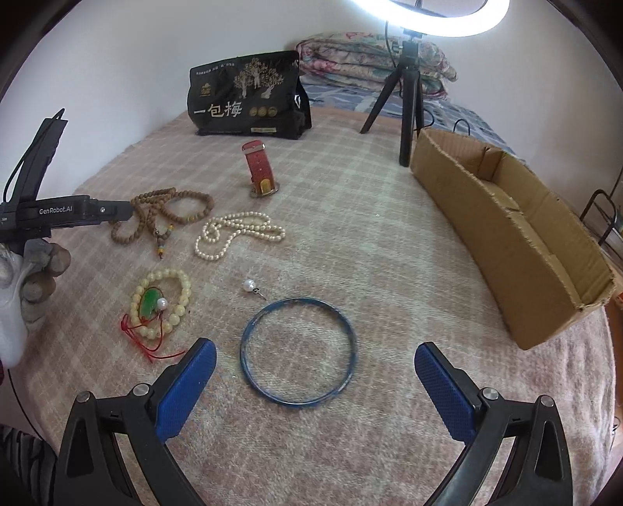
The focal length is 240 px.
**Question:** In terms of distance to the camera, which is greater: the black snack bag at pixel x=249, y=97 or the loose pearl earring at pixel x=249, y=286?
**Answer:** The black snack bag.

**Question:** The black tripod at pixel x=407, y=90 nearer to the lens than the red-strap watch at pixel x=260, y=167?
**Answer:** No.

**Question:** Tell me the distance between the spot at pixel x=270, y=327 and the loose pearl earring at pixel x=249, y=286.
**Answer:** Roughly 3.2 cm.

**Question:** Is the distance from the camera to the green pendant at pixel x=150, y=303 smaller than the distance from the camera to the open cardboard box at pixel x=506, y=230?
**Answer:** No.

